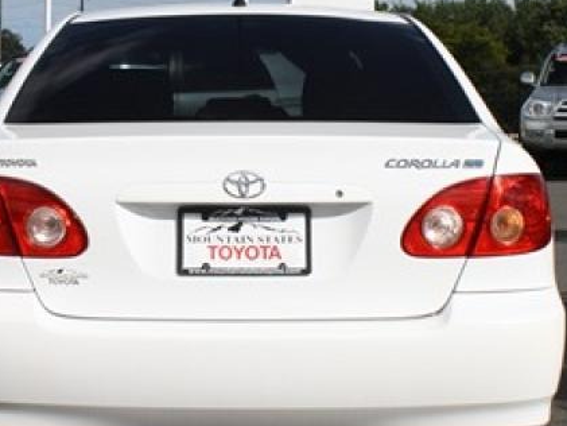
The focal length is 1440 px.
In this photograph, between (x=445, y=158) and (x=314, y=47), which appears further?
(x=314, y=47)

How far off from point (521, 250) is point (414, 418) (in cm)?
59

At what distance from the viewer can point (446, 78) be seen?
4.90 metres

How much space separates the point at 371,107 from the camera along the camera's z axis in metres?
4.65

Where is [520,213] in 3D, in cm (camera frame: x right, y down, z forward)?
(69, 0, 422)

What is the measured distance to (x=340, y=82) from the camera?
15.9 feet

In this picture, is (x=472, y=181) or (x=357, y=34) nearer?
(x=472, y=181)

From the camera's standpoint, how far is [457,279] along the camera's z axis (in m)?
4.12

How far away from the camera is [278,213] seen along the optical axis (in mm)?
4079

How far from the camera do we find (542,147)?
2081 cm

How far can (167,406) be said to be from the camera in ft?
13.0

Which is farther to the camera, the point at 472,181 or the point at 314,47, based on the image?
the point at 314,47

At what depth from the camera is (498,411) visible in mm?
4105

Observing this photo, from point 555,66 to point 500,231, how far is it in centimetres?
1842

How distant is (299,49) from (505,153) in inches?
41.6

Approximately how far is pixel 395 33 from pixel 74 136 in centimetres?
148

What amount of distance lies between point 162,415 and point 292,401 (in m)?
0.36

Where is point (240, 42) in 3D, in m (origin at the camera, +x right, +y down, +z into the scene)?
(-0.15, -0.61, 5.17)

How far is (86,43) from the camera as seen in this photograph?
510cm

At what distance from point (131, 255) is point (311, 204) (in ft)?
1.73

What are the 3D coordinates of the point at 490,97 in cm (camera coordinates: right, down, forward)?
(572, -319, 3997)
